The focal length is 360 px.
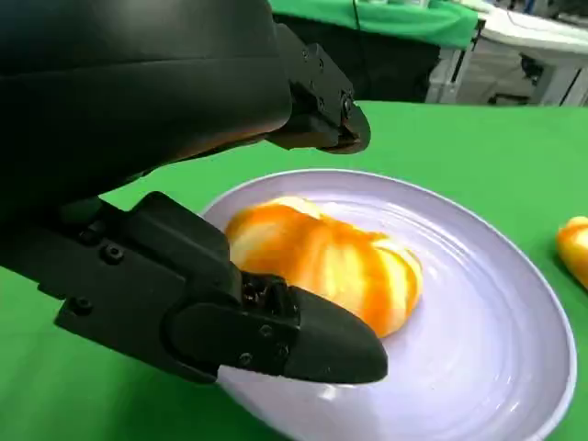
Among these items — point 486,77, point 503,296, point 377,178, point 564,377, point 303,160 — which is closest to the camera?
point 564,377

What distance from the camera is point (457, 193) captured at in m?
0.308

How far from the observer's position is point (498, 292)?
0.206 metres

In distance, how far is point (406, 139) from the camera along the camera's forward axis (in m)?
0.393

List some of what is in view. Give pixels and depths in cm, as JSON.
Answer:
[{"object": "plate", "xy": [514, 302], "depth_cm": 19.8}]

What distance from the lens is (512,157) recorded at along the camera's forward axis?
376 mm

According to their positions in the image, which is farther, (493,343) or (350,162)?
(350,162)

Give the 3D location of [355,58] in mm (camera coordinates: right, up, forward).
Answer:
(117, 342, 750)

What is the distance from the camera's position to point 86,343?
0.166 m

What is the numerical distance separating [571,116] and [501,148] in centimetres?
19.3

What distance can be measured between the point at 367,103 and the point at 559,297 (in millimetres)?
335

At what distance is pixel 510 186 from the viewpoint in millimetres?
326

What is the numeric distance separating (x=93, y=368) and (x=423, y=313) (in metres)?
0.161

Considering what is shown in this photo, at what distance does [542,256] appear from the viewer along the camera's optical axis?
24.6 cm

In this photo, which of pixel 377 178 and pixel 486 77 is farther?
pixel 486 77

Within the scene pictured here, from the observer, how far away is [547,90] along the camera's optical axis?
3.077ft

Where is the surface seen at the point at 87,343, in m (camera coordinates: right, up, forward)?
(-0.098, -0.056, 0.166)

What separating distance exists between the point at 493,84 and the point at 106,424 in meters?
2.784
